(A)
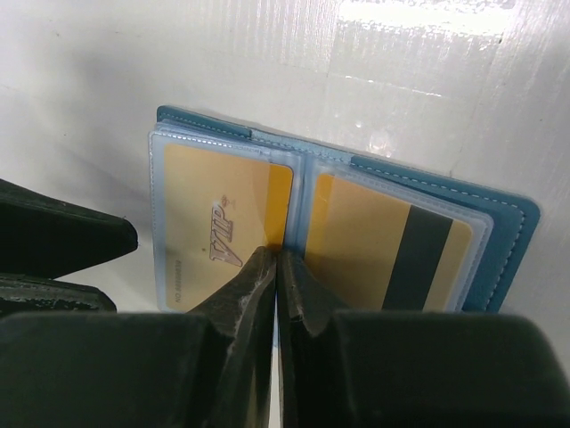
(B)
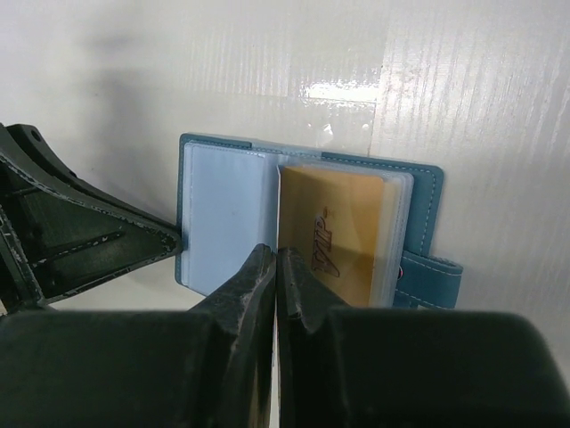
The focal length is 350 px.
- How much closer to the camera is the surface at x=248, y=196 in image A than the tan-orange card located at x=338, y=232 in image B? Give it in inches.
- 1.2 inches.
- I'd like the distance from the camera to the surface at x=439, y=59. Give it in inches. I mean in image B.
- ~5.8 inches.
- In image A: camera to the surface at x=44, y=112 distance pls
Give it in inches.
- ~8.9 inches.
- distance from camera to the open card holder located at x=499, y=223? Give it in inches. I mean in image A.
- ~4.1 inches.
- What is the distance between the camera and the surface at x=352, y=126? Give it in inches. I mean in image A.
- ~4.8 inches.
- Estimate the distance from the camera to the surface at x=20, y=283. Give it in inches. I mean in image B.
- ~7.1 inches.
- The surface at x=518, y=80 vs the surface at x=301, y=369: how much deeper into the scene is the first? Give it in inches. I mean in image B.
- ~3.3 inches.
